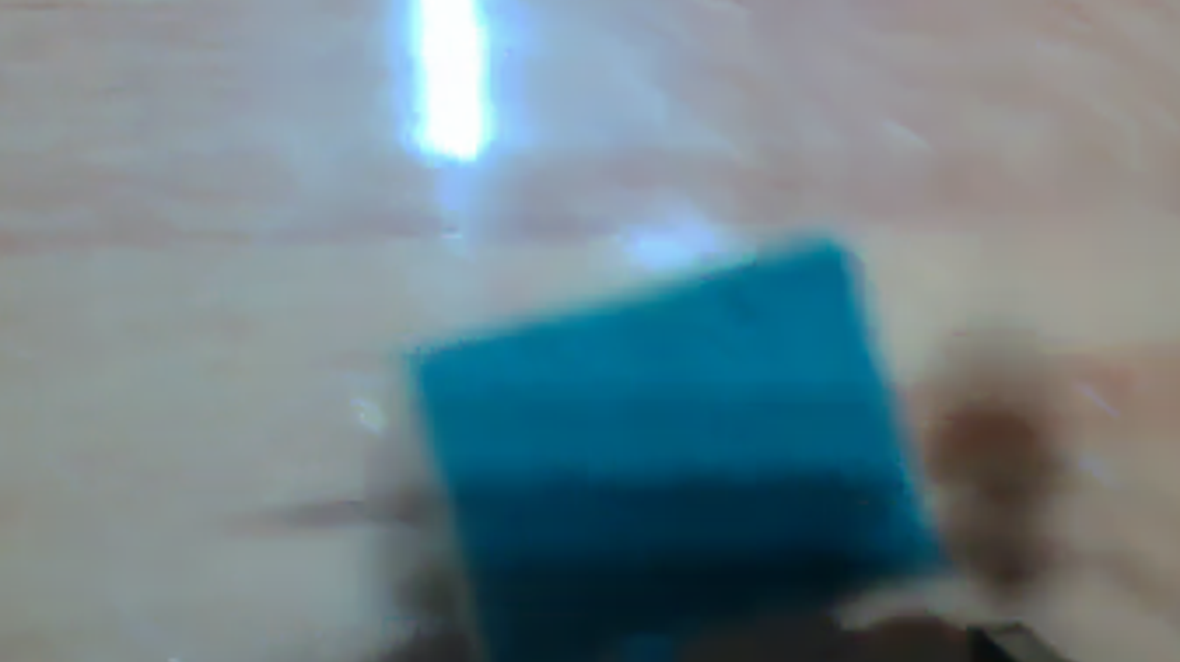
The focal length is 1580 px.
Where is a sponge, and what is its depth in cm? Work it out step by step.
Position in the image: (660, 429)
Edge pixels: (451, 527), (889, 402)
Size in the image = sqrt((889 - 451)**2 + (527 - 402)**2) = 455 px
Physical size ~ 9.3 cm
Distance from the camera = focal length * physical size / size in the image = 1580 * 9.3 / 455 = 32.3 cm
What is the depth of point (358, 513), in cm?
33.9
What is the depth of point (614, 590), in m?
0.323
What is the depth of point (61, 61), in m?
0.335
